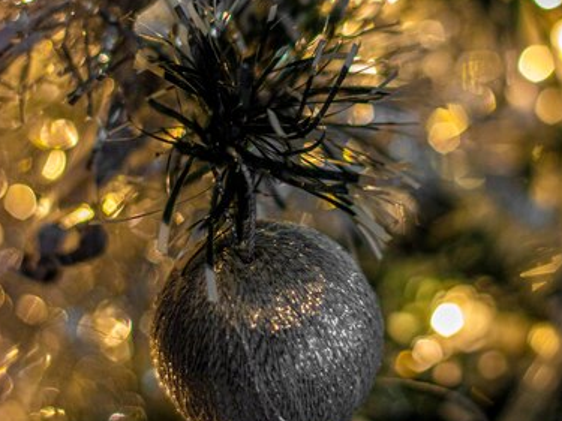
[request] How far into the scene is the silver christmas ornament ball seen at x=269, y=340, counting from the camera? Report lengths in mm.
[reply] 423mm
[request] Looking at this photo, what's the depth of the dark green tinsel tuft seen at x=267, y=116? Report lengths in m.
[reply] 0.427m
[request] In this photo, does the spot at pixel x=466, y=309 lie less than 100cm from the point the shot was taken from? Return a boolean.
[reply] true
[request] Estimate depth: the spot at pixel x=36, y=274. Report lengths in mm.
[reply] 515mm
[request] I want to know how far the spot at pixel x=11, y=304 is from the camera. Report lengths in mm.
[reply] 514mm
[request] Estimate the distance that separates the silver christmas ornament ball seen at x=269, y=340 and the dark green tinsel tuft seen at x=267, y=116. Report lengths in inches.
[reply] 2.3in
